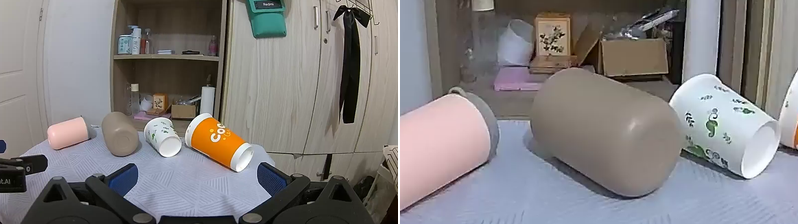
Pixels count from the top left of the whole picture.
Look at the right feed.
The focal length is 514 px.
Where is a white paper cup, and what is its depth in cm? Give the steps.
Position in the image: (724, 126)
Endpoints: (700, 158), (743, 97)
Size in pixels = sqrt((743 - 700)^2 + (158 - 97)^2) = 75 px
Physical size: about 6.1 cm
Distance = focal length * physical size / size in pixels = 514 * 6.1 / 75 = 41.8 cm
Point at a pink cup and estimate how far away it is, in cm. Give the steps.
Position in the image: (421, 151)
Endpoints: (402, 115), (442, 188)
Size in pixels = sqrt((442 - 402)^2 + (188 - 115)^2) = 83 px
Physical size: about 6.1 cm
Distance = focal length * physical size / size in pixels = 514 * 6.1 / 83 = 37.8 cm
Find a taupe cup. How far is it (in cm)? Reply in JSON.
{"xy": [605, 133], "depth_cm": 35.0}
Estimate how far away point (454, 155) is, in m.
0.374
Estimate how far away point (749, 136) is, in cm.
36.9
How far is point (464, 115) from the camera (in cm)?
38.4
